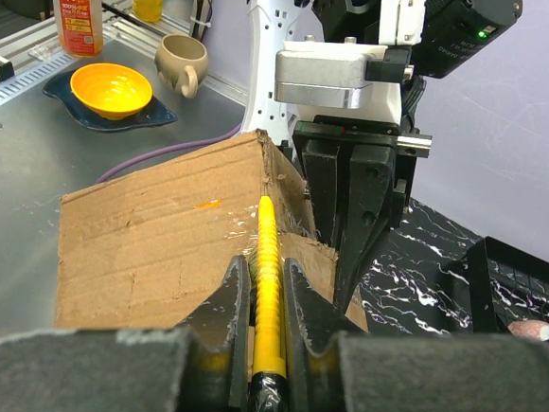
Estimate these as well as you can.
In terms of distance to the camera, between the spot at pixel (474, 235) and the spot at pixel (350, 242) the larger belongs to the spot at pixel (474, 235).
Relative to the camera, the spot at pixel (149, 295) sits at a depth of 0.22 meters.
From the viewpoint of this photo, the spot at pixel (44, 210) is 0.51 meters away.
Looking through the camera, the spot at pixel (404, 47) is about 0.16 meters away.
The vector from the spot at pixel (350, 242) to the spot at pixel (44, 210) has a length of 0.46 meters.
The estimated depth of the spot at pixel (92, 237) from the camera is 0.25 meters.
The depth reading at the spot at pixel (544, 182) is 0.74 meters.
